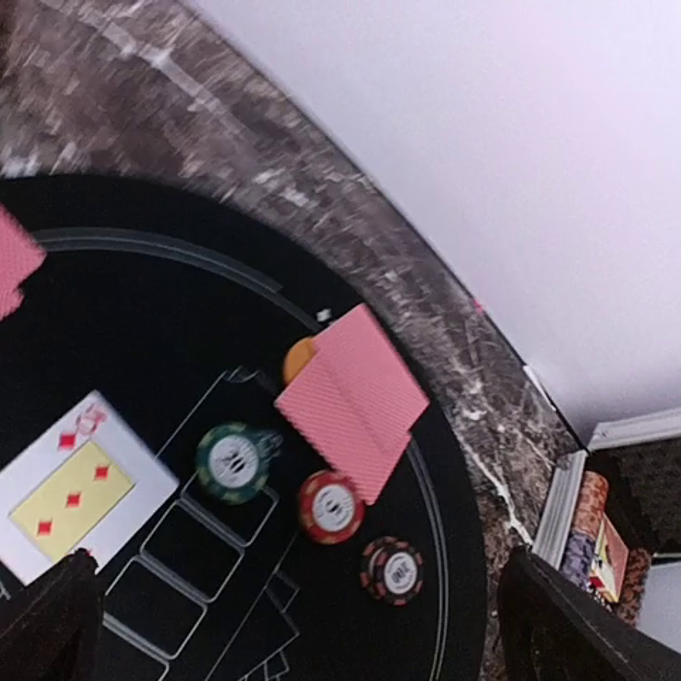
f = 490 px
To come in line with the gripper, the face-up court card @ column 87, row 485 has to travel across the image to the right.
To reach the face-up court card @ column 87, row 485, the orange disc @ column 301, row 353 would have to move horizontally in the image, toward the left.
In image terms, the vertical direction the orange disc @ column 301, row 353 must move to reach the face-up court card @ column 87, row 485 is down.
